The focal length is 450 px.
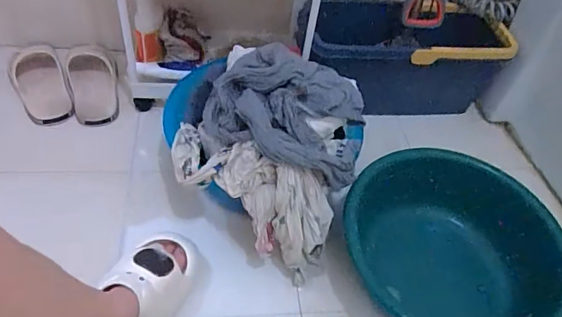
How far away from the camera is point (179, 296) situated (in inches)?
27.44

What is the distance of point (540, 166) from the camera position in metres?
1.028

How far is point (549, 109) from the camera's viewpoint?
100.0 cm

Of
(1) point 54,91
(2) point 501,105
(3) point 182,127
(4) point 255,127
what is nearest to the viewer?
(4) point 255,127

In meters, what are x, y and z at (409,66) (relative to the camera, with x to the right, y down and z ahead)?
(0.288, -0.204, 1.000)

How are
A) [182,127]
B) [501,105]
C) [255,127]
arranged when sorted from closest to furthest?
[255,127], [182,127], [501,105]

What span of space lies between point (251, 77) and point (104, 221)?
400 mm

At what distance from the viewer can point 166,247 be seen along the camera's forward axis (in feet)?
2.395

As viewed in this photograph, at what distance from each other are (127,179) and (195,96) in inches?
8.64

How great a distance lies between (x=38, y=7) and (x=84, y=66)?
0.765 ft

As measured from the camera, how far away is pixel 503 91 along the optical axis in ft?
3.358

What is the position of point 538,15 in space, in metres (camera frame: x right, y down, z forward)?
(0.542, -0.300, 0.940)

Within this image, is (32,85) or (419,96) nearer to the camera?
(32,85)

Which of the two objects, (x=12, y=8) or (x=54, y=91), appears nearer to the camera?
(x=54, y=91)

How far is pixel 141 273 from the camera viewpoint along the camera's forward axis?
26.04 inches

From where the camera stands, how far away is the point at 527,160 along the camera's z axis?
1040 mm

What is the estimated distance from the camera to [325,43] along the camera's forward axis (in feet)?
3.102

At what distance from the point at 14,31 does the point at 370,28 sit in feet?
2.942

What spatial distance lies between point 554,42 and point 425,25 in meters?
0.280

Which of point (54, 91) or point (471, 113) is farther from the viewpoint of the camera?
point (471, 113)

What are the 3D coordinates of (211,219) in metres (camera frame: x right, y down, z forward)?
(-0.128, 0.113, 0.829)

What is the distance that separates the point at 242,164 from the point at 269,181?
0.051m

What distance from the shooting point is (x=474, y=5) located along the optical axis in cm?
99.4
